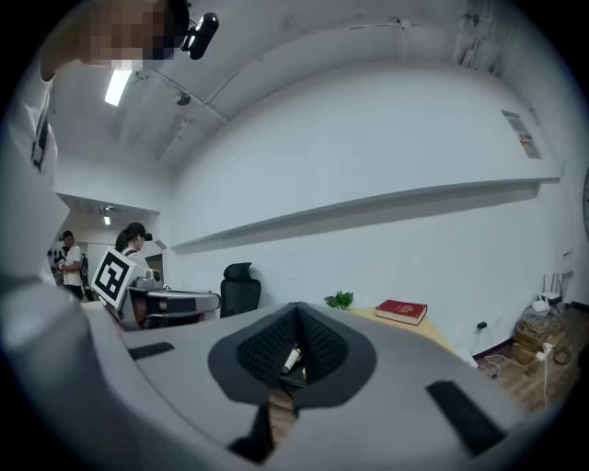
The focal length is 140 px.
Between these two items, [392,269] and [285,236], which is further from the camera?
[285,236]

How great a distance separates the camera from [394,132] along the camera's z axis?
0.747m

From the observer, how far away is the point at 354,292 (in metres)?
0.943

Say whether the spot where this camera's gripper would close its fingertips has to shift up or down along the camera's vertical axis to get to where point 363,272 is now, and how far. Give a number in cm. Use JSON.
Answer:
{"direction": "down", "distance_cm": 22.1}

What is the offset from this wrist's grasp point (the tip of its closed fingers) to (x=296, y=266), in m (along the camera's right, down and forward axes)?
(0.012, 0.208, 1.036)

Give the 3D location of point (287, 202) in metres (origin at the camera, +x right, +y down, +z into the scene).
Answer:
(-0.066, -0.248, 1.042)

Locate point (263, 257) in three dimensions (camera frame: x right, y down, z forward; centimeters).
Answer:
(-30.8, 20.8, 128.3)

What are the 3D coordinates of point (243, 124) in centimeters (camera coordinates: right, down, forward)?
(-65.6, -137.7, 139.5)

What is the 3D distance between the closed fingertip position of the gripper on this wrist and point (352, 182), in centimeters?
93.6

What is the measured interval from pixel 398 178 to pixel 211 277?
2.163 metres

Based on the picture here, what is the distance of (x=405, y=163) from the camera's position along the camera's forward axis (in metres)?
0.719

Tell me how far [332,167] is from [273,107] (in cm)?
113.3

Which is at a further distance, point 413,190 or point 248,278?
point 248,278

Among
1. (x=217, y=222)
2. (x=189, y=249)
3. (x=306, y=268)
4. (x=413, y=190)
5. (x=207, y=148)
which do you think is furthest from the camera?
(x=189, y=249)

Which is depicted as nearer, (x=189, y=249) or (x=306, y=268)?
(x=306, y=268)

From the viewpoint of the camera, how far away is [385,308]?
0.729m

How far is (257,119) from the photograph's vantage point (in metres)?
1.304

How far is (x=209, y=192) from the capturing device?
1.507 m

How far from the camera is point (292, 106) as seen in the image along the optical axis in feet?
3.682

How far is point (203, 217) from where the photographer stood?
151.0 cm

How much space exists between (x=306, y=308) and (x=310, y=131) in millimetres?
1319

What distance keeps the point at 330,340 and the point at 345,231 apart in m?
1.005

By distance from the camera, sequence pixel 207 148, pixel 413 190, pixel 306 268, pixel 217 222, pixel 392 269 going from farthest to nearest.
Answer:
1. pixel 207 148
2. pixel 217 222
3. pixel 306 268
4. pixel 392 269
5. pixel 413 190

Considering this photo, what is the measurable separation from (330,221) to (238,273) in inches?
37.16

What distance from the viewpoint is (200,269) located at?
171.9cm

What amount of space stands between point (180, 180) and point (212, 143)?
0.973 meters

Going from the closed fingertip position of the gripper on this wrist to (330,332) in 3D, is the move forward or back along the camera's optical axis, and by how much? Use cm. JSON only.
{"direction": "back", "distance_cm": 3.9}
